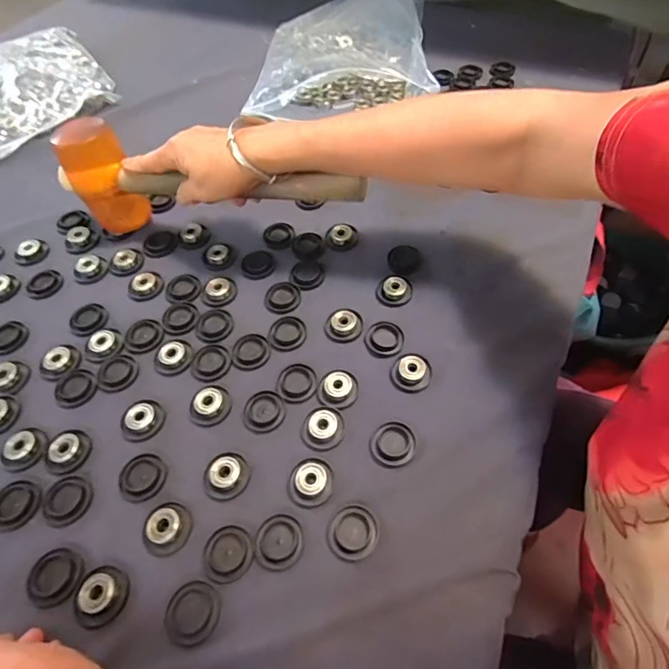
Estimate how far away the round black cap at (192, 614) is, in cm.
31.2
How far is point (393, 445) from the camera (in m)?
0.372
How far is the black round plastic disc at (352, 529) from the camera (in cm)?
33.5
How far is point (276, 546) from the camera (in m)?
0.331
